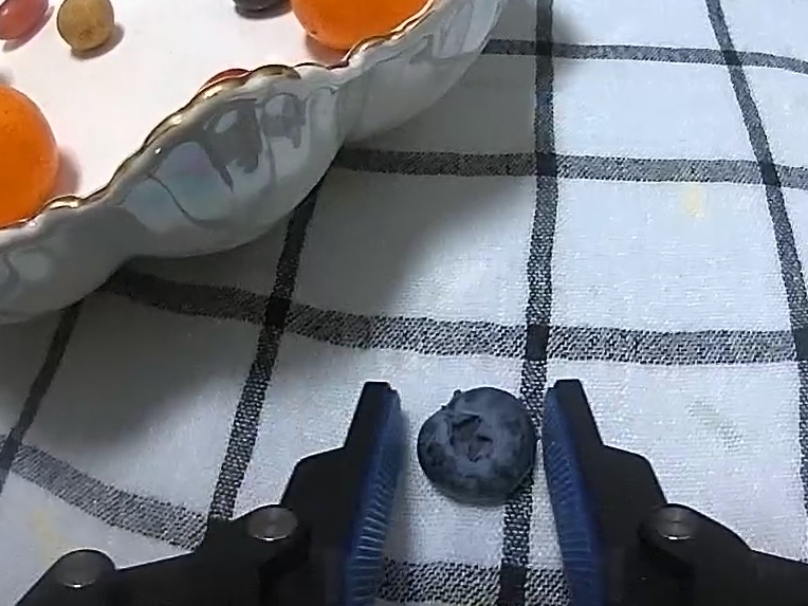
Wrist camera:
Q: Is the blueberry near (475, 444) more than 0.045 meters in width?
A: no
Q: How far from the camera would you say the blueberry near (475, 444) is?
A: ~0.113 meters
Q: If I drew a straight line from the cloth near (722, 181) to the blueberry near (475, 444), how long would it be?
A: ~0.099 meters
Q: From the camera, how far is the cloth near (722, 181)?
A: ~0.165 meters
